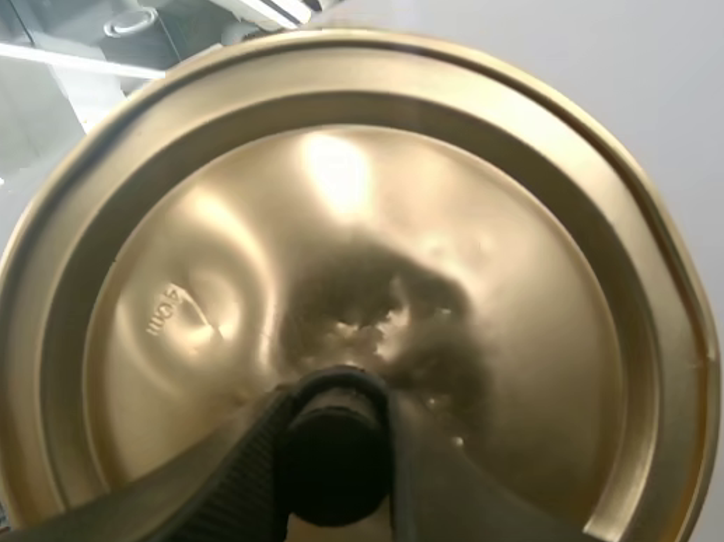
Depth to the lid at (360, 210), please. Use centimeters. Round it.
13
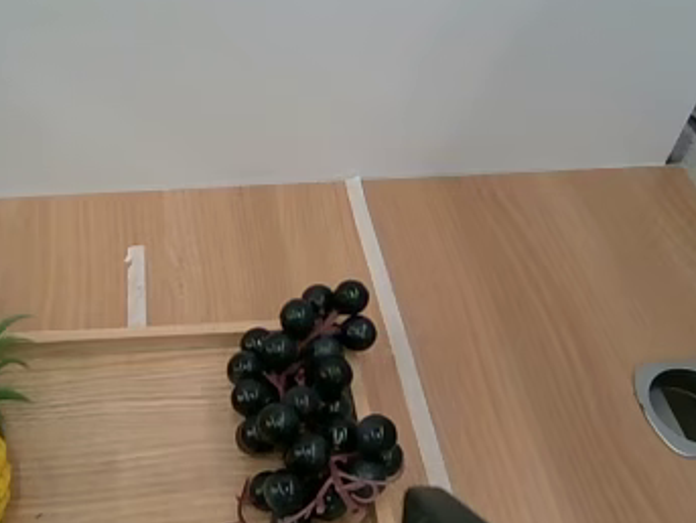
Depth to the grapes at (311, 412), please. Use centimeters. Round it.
40
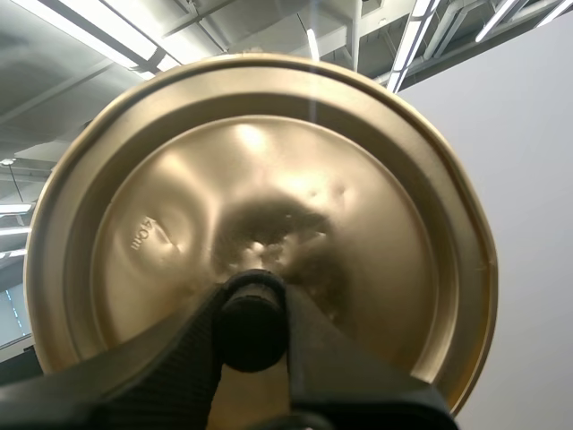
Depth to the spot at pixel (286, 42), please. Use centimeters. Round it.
352
